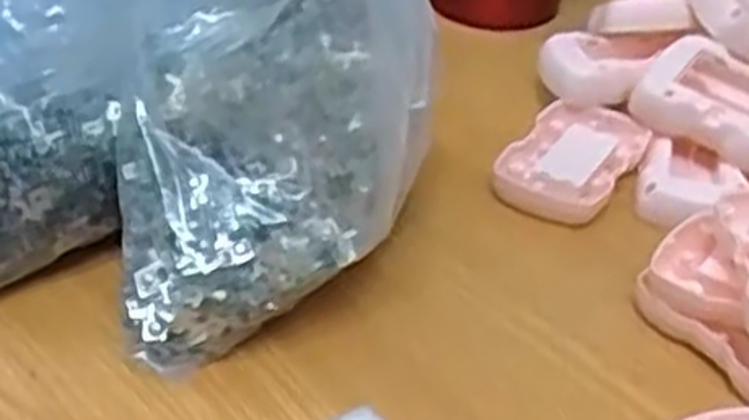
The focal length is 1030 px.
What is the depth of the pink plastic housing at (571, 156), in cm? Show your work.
Endpoints: (610, 109), (527, 214)
Real span ≈ 6.6 cm
Span in the image = sqrt((610 - 527)^2 + (214 - 109)^2) = 134 px
Depth = focal length * real span / span in the image = 1030 * 6.6 / 134 = 50.7 cm
